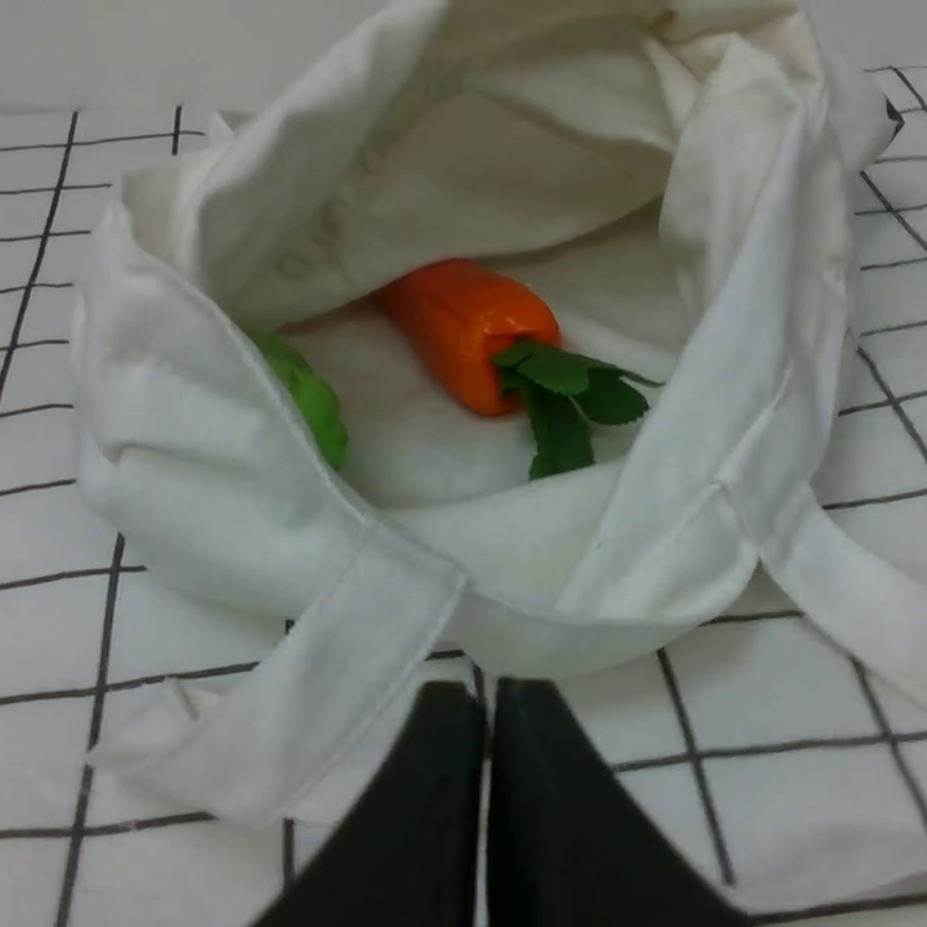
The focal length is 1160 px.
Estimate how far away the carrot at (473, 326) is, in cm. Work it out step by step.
Real span ≈ 4.0 cm
Edge pixels: (427, 369), (521, 284)
Span in pixels = √((521 - 427)² + (369 - 284)²) = 127 px
Distance = focal length · real span / span in pixels = 1160 · 4.0 / 127 = 36.5 cm
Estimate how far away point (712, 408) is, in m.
0.278
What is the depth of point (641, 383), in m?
0.359
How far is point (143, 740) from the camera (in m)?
0.255
